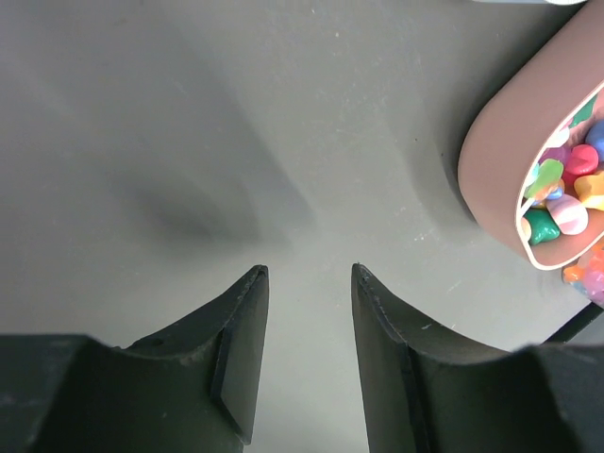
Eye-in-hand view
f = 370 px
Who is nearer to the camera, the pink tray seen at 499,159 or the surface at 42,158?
That's the surface at 42,158.
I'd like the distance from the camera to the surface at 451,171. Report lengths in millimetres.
191 millimetres.
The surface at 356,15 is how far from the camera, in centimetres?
Its depth is about 13.2 centimetres.
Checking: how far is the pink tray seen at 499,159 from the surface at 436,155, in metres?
I'd say 0.031 metres.
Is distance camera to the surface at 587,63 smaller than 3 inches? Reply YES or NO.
NO
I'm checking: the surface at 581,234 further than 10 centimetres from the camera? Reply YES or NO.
YES
